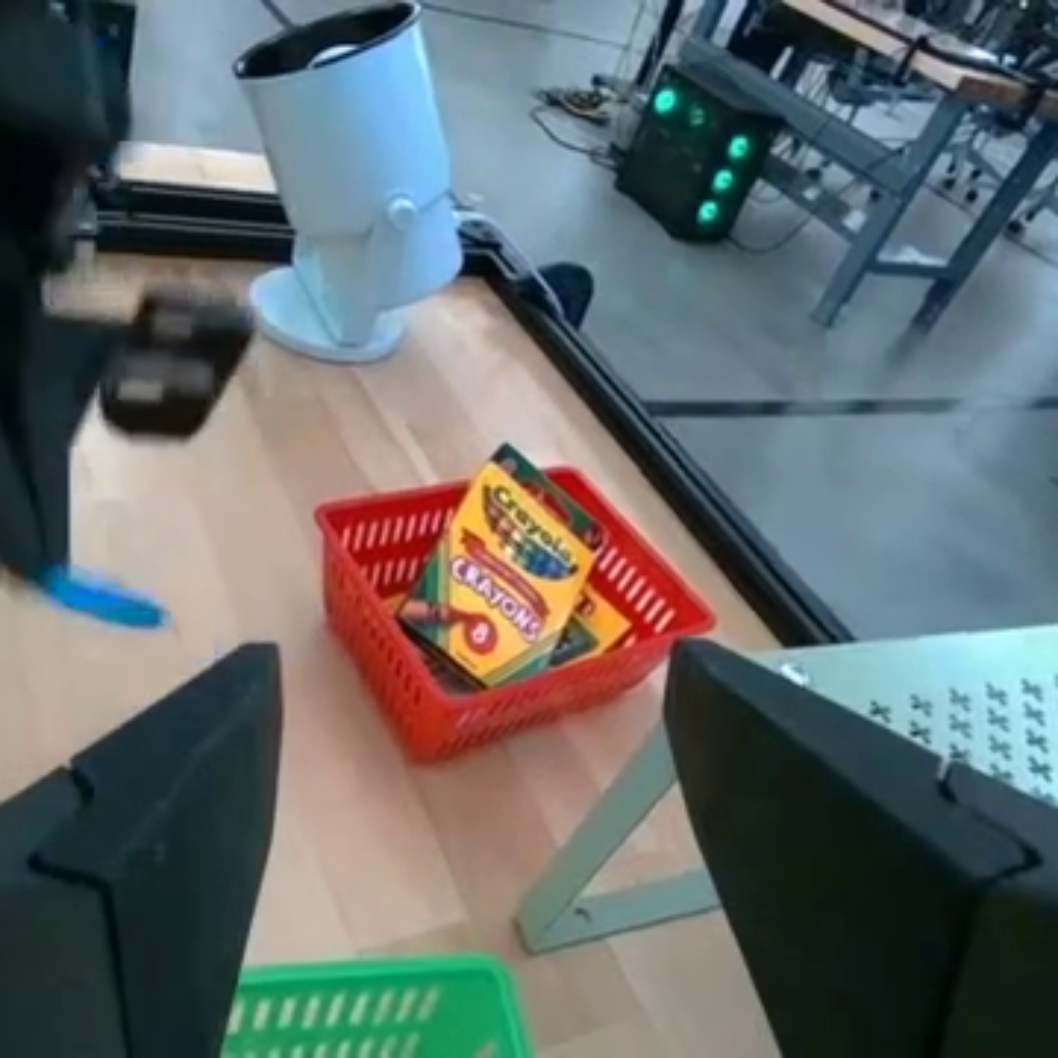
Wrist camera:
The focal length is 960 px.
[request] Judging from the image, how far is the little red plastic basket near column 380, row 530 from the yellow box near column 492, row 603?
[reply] 2.4 inches
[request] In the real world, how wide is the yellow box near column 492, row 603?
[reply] 2.8 inches
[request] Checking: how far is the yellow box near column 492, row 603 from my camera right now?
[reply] 16.3 inches
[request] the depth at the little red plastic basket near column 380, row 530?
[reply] 17.0 inches
